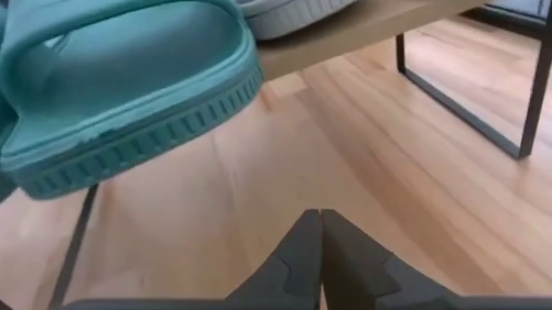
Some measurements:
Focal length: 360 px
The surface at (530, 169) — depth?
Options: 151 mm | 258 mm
258 mm
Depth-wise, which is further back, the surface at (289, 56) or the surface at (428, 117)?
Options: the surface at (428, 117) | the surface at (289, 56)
the surface at (428, 117)
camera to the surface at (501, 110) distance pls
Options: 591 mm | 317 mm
317 mm
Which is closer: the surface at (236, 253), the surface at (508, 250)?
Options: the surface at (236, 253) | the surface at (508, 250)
the surface at (508, 250)
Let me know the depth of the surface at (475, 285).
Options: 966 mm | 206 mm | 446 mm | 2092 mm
206 mm
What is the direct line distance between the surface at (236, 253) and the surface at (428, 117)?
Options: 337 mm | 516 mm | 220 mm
220 mm
